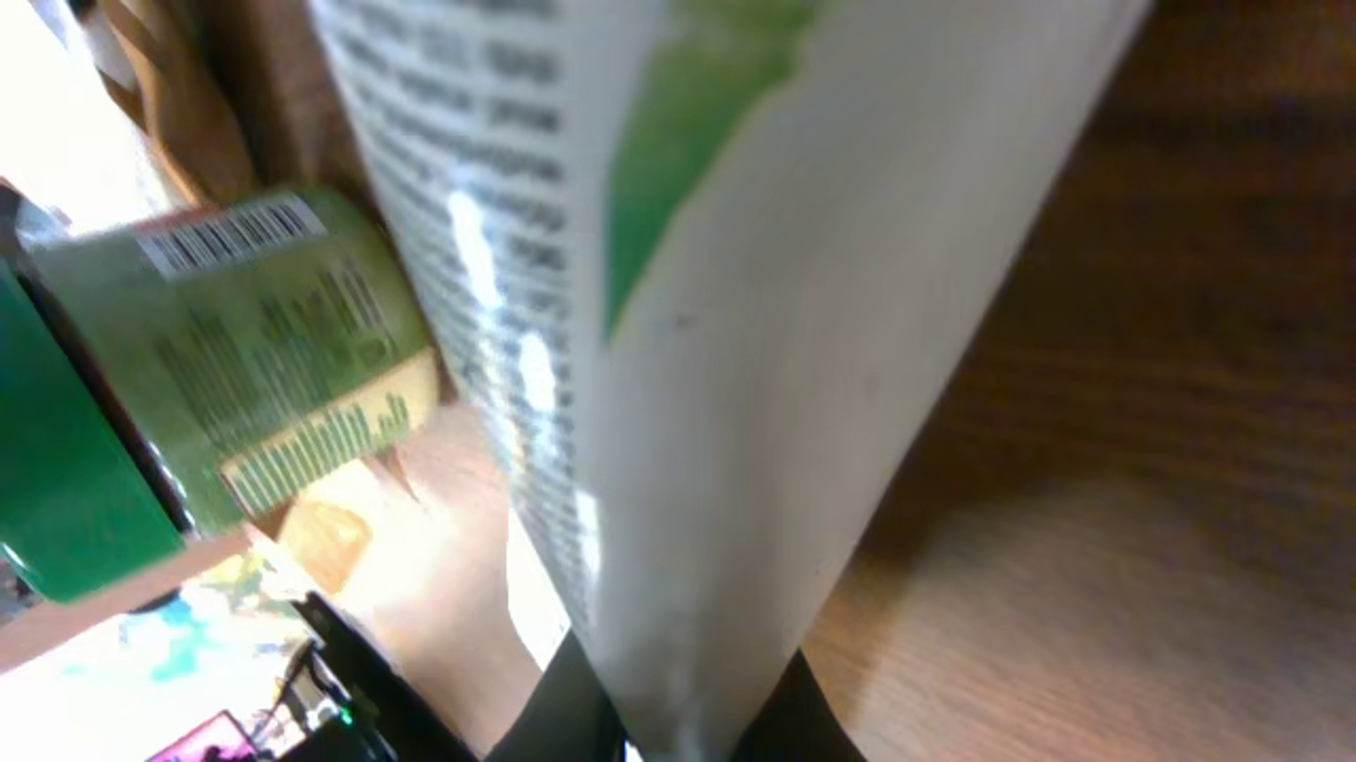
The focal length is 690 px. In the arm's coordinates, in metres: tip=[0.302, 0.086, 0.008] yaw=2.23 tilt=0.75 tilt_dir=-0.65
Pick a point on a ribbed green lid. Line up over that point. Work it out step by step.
Ribbed green lid: at (87, 530)
Spot straight below the gripper: (762, 543)
Offset right in the image ≈ -0.092 m
Offset up in the image ≈ -0.008 m
Image right, in the arm's axes = (cos(yaw), sin(yaw)) = (cos(2.23), sin(2.23)) = (-0.612, 0.790)
Image up, in the arm's axes = (-sin(yaw), cos(yaw)) = (-0.790, -0.612)
Move = offset right × image right + offset up × image up = -0.092 × (-0.612, 0.790) + (-0.008) × (-0.790, -0.612) = (0.063, -0.068) m
Goal = tip + move = (0.302, 0.086) + (0.063, -0.068) = (0.365, 0.018) m
Length of the move = √(0.063² + (-0.068)²) = 0.093 m
Already lined up (within 0.02 m)? 0.093 ≥ 0.02, so no
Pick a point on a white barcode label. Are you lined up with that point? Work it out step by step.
White barcode label: at (227, 240)
Spot straight below the gripper: (762, 543)
Offset right in the image ≈ -0.115 m
Offset up in the image ≈ 0.027 m
Image right, in the arm's axes = (cos(yaw), sin(yaw)) = (cos(2.23), sin(2.23)) = (-0.612, 0.790)
Image up, in the arm's axes = (-sin(yaw), cos(yaw)) = (-0.790, -0.612)
Move = offset right × image right + offset up × image up = -0.115 × (-0.612, 0.790) + 0.027 × (-0.790, -0.612) = (0.049, -0.107) m
Goal = tip + move = (0.302, 0.086) + (0.049, -0.107) = (0.351, -0.021) m
Length of the move = √(0.049² + (-0.107)²) = 0.118 m
Lined up (within 0.02 m)? 0.118 ≥ 0.02, so no
